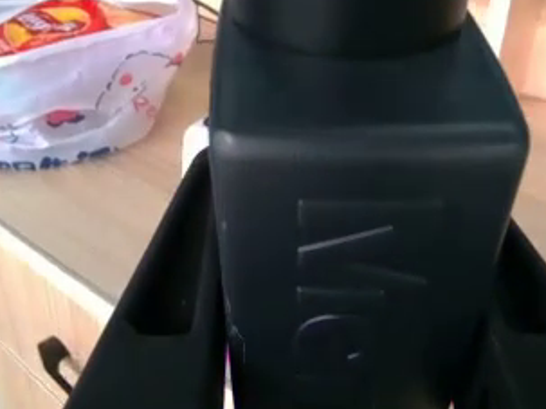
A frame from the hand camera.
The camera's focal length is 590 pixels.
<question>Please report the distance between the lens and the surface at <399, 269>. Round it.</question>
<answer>roughly 0.07 meters</answer>
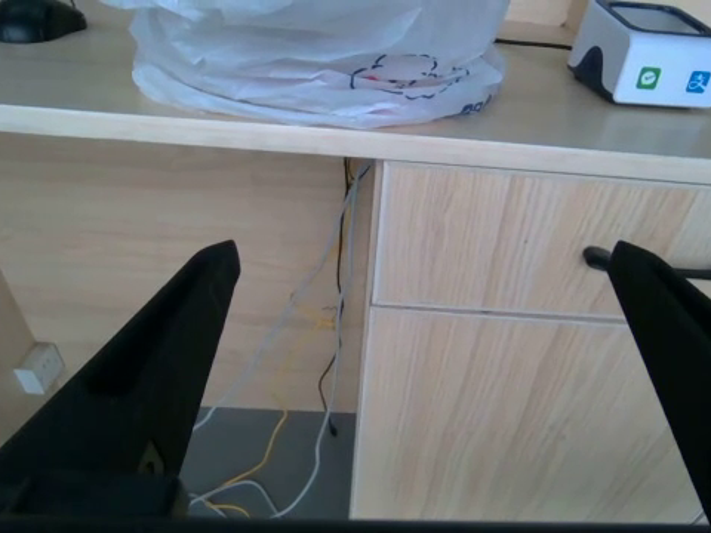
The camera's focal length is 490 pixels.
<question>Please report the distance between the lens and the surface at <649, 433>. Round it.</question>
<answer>roughly 0.51 meters</answer>
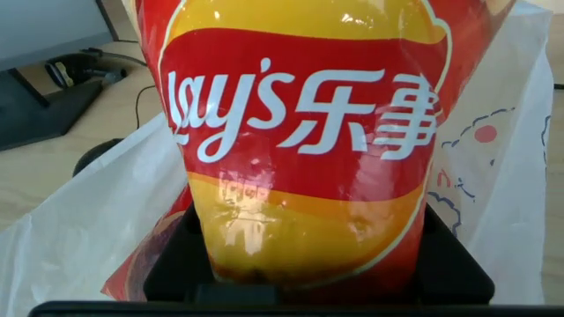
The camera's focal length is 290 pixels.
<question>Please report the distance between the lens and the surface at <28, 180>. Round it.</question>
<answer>roughly 0.40 meters</answer>
